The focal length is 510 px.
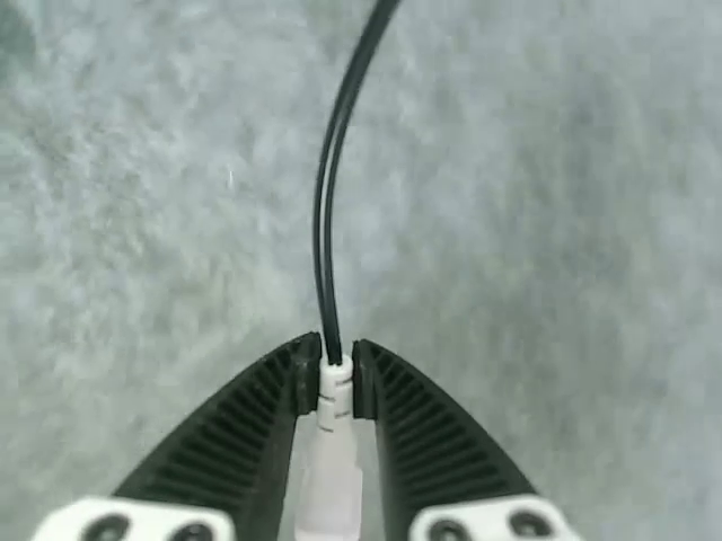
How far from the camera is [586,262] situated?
0.19m

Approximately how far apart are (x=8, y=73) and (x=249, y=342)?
0.10m

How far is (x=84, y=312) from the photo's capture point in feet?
0.51

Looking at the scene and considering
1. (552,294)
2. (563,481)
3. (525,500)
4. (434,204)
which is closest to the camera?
(525,500)

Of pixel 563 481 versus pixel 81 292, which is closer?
pixel 81 292

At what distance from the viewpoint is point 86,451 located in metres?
0.17

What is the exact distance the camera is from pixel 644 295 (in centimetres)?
20.1

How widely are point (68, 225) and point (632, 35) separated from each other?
0.19 metres

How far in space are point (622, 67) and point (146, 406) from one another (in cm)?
19.5

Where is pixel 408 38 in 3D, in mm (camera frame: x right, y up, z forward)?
(11, 70, 153)

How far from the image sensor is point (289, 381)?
11.0cm

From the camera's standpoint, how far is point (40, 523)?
17.4cm

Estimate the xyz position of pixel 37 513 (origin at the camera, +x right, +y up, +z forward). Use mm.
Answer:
(-114, -83, 172)

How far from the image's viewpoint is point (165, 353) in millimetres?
165

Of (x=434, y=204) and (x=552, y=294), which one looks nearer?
(x=434, y=204)

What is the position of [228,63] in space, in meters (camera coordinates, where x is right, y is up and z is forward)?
(-0.041, 0.059, 0.145)

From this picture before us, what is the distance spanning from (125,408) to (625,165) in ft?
0.63

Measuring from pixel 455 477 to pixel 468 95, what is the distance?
0.12 metres

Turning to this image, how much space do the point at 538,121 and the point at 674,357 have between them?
0.12 m

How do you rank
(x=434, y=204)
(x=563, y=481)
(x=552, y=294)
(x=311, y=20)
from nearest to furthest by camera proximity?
(x=311, y=20) < (x=434, y=204) < (x=552, y=294) < (x=563, y=481)

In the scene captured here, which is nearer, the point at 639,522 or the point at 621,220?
the point at 621,220

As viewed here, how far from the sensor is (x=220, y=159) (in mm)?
152

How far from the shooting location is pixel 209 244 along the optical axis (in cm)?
15.8
